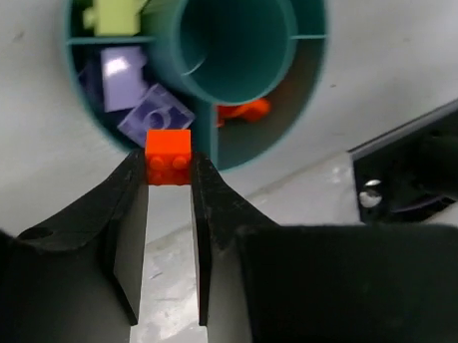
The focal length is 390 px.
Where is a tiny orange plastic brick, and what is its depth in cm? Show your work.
Pixel: (168, 147)
Edge pixels: (168, 130), (168, 183)
Span in the image = 183 - 130 = 53 px
True span ≈ 2.0 cm
Distance from the camera = focal length × true span / span in the image = 390 × 2.0 / 53 = 14.7 cm
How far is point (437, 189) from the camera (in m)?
0.382
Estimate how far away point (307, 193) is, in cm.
36.5
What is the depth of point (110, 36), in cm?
18.6
